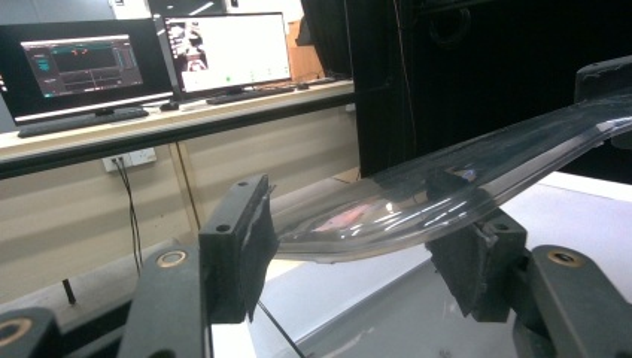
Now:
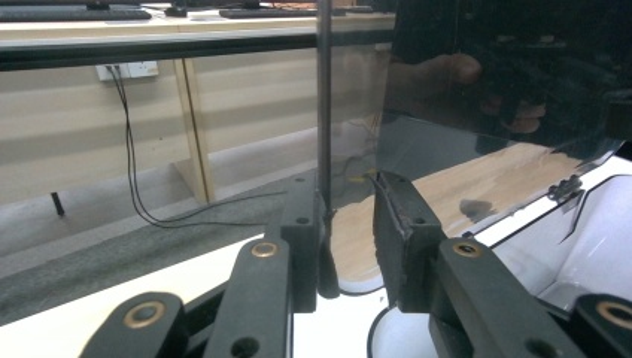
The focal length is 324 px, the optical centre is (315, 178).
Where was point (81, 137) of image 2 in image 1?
[90, 224]
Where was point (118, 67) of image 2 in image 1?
[121, 158]
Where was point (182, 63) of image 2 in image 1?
[176, 147]
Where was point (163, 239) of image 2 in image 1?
hidden
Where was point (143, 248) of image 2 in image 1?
hidden
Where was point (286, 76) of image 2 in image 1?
[271, 145]
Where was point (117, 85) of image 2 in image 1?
[121, 174]
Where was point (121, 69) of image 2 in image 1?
[124, 159]
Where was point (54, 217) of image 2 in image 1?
[66, 306]
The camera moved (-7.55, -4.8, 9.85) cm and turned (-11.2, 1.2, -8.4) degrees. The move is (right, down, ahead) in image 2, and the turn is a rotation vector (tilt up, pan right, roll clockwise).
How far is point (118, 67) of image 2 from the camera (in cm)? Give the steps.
Match in image 1: (121, 158)
Lens distortion: small
Corrected for the turn = (121, 158) rotated by (11.2, -1.2, 8.4) degrees = (113, 62)
Disparity in x = 113 - 118 = -5 px, too small to triangulate
Depth ≈ 99.8 cm
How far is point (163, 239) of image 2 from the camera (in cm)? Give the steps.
Match in image 1: hidden, so can't triangulate
Depth ≈ 125.8 cm
